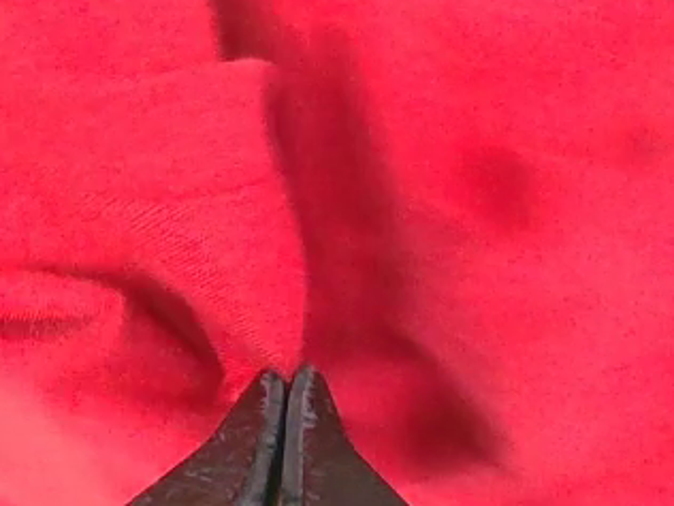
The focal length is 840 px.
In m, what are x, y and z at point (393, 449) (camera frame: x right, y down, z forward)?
(0.012, 0.043, 0.181)

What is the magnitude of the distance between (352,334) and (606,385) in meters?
0.05

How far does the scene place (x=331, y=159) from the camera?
165mm

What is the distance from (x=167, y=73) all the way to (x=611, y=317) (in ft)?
0.32

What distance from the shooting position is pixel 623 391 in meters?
0.17

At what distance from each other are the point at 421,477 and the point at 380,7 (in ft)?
0.33

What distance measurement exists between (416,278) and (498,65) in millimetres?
44

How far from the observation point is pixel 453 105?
0.533ft

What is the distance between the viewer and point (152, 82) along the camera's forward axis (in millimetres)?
153

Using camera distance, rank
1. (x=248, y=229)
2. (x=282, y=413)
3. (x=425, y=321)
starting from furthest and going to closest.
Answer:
(x=425, y=321)
(x=248, y=229)
(x=282, y=413)

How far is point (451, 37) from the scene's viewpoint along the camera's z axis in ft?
0.53

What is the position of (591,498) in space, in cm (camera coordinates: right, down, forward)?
(5.6, 5.4, 18.5)

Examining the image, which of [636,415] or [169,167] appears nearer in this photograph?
[169,167]

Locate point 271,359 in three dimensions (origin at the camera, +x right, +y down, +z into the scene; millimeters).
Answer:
(-12, 20, 153)

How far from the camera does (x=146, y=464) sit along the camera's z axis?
0.17 meters

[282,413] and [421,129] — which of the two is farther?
[421,129]

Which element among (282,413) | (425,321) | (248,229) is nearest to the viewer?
(282,413)

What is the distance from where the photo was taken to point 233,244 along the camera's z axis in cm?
15.0

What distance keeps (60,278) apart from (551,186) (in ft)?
0.32

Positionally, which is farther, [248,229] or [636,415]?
[636,415]

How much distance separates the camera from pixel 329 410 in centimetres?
12.0

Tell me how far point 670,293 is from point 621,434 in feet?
0.11

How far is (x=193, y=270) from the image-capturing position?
0.15 m
